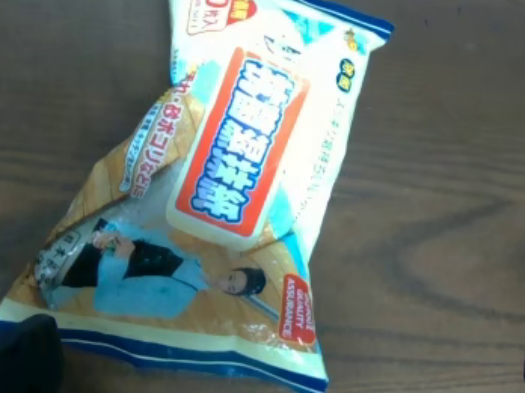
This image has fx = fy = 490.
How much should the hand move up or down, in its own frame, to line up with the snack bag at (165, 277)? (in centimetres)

5.7 centimetres down

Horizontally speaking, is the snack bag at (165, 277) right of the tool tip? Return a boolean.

false

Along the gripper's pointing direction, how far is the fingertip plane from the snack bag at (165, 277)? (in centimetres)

roughly 9.2 centimetres

